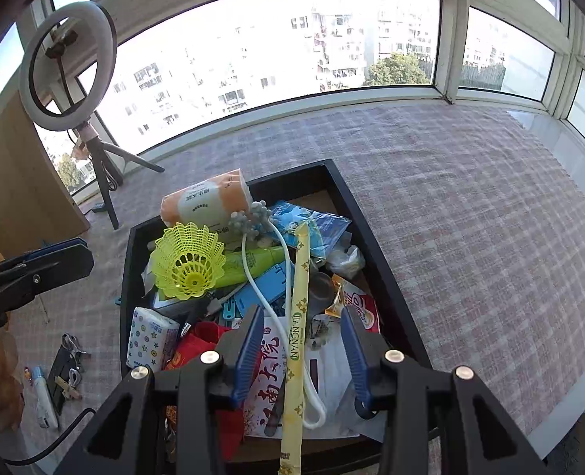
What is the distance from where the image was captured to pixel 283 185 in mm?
335

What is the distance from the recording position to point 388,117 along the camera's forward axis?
1.490 ft

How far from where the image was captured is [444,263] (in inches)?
10.39

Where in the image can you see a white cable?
[287,262]

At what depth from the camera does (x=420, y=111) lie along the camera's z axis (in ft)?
1.512

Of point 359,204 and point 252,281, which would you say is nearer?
point 252,281

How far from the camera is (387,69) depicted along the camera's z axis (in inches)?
18.19

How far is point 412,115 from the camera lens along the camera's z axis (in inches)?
17.82

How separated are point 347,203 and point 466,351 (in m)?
0.224

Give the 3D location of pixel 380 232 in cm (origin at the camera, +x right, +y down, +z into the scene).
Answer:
(11.4, -0.7, 30.5)

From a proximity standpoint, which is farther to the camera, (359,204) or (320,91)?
(320,91)

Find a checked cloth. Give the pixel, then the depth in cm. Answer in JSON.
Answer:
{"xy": [478, 205], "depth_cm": 30.1}

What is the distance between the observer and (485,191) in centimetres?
31.3

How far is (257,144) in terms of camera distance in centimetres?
45.6

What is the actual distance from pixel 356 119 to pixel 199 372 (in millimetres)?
519

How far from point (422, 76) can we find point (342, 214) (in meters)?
0.517

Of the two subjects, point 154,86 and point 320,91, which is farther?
point 320,91

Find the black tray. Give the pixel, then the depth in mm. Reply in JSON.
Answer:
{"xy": [384, 284], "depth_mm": 217}

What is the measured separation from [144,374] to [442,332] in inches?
10.83

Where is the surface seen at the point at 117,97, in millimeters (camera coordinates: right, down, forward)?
(-397, -319, 377)

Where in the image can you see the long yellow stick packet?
[296,340]
